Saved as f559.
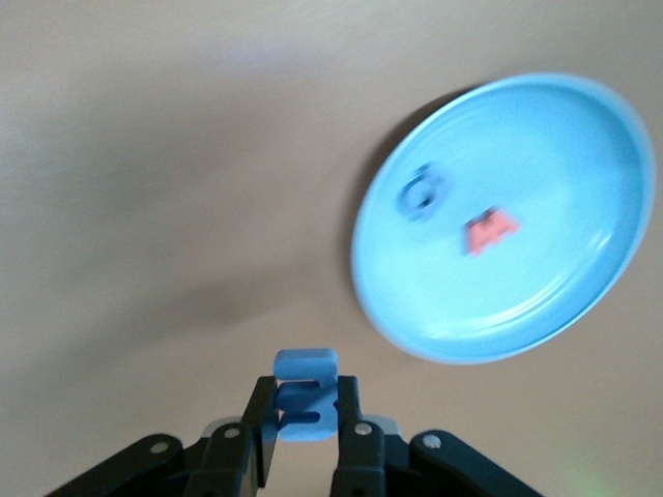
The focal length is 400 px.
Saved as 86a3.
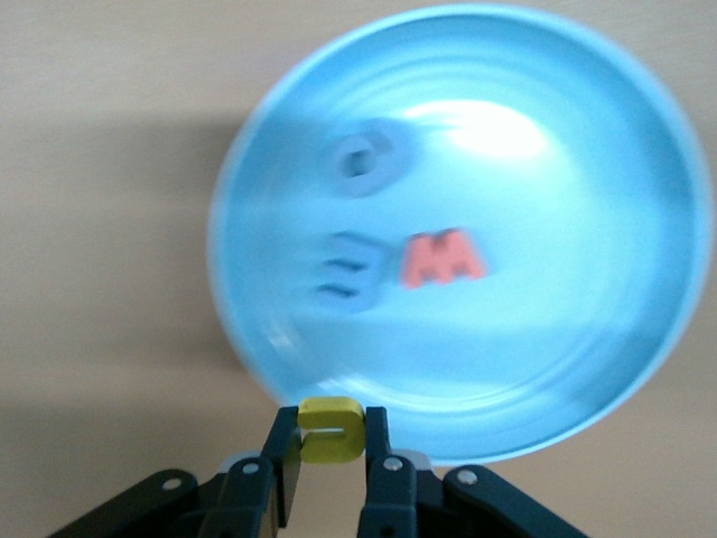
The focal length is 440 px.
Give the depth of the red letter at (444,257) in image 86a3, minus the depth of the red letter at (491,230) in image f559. -7.7 cm
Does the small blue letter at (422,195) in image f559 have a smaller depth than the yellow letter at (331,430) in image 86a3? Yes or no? No
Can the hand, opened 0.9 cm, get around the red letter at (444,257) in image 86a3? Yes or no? No
